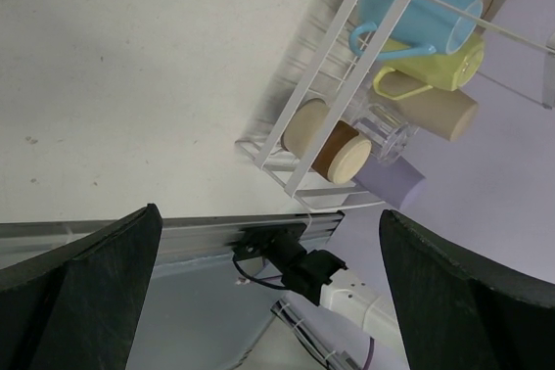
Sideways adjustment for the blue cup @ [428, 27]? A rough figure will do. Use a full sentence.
Measured sideways from the fingers, the position of the blue cup @ [428, 27] is 14 cm right.
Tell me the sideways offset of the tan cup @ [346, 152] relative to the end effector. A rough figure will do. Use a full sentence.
The left-right offset of the tan cup @ [346, 152] with respect to the end effector is 7 cm right.
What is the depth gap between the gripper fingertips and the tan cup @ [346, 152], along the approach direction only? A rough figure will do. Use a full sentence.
Along the gripper's pointing direction, the tan cup @ [346, 152] lies ahead of the fingertips by 20 cm.
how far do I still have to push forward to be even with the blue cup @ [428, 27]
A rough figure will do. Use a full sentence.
To be level with the blue cup @ [428, 27], the gripper must still advance 26 cm.
